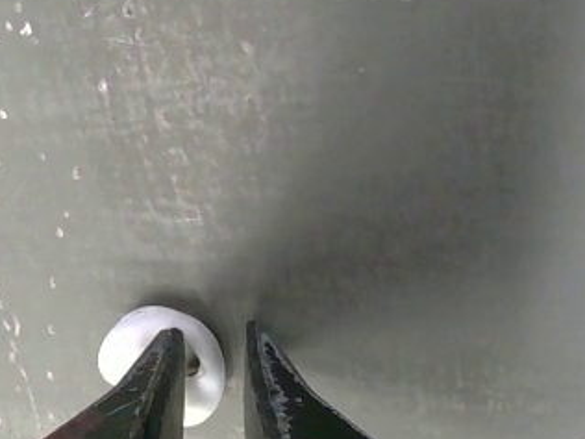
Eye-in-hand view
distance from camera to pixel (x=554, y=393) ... 132mm
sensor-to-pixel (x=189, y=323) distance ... 151mm
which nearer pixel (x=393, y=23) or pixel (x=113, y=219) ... pixel (x=393, y=23)
